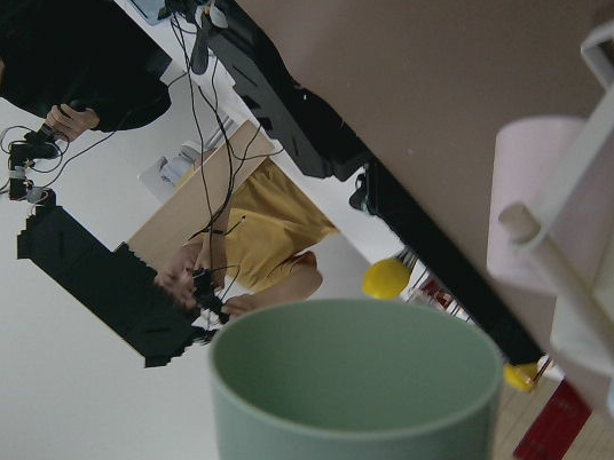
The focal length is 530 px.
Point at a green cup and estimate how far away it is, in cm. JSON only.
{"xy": [345, 398], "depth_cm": 18.1}
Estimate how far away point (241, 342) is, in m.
0.168
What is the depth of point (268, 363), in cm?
17.3
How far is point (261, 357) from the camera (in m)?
0.172
